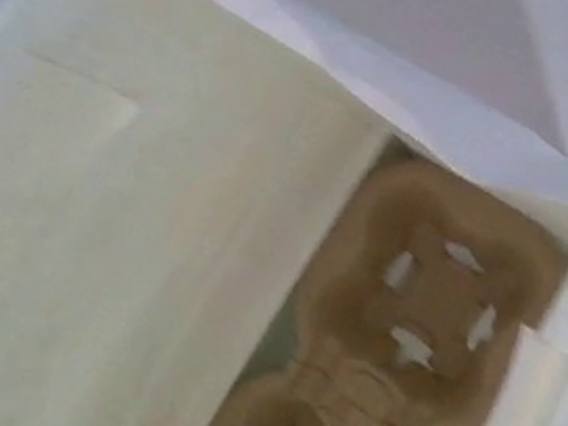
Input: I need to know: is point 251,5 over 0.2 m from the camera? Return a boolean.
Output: False
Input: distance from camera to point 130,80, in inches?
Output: That's 8.2 in.
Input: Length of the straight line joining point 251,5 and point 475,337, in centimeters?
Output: I get 25.2 cm.
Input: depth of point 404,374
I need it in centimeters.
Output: Depth: 36.2 cm.
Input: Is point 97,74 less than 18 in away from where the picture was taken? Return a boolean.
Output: True
